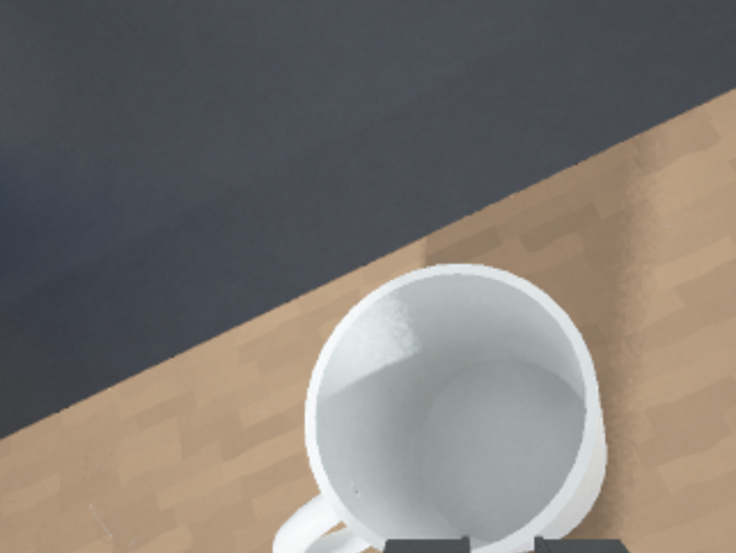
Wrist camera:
How far apart are the spot at pixel (251, 108) and the mug located at (448, 421) in real space, point to point?
=> Taking depth into account, the spot at pixel (251, 108) and the mug located at (448, 421) are 1172 mm apart.
Who's closer to the camera, the spot at pixel (251, 108) or the mug located at (448, 421)?
=> Between the spot at pixel (251, 108) and the mug located at (448, 421), the one that comes first in depth is the mug located at (448, 421).
how far away is the spot at pixel (260, 508) from the camera in this shot
=> The image puts the spot at pixel (260, 508) at a depth of 264 mm.
Determine whether the spot at pixel (99, 106) or the spot at pixel (427, 33) is closer to the camera.
=> Of the spot at pixel (99, 106) and the spot at pixel (427, 33), the one in front from the camera's view is the spot at pixel (427, 33).
Could you estimate how far the spot at pixel (179, 258) is from the camera?
=> Seen from the camera, the spot at pixel (179, 258) lies at a depth of 1221 mm.
What's the depth of the spot at pixel (661, 368) in this frame?
=> In camera coordinates, the spot at pixel (661, 368) has a depth of 220 mm.
How far apart, point to point, are the spot at pixel (427, 33) and the spot at pixel (179, 258)?
=> distance from the spot at pixel (427, 33) to the spot at pixel (179, 258) is roughly 658 mm
